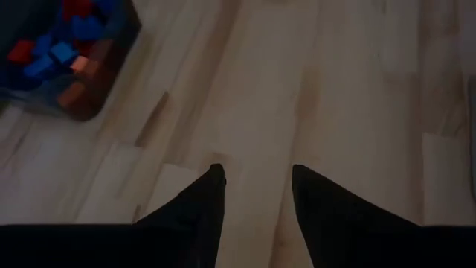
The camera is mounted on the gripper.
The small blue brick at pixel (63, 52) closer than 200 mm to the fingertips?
No

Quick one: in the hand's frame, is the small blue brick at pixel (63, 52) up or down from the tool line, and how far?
52 mm up

